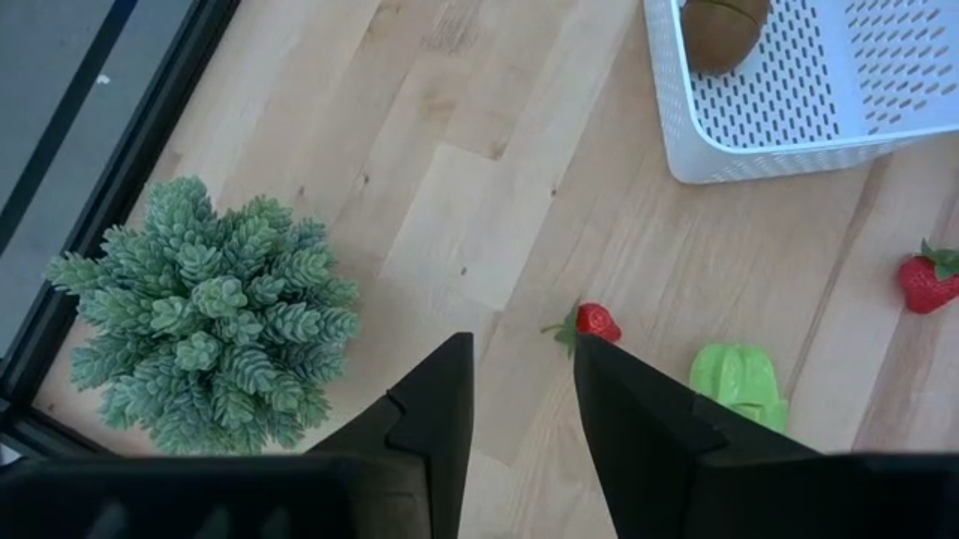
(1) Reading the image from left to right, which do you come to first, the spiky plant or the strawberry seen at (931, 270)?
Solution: the spiky plant
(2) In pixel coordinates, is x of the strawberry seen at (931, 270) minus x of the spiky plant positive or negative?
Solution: positive
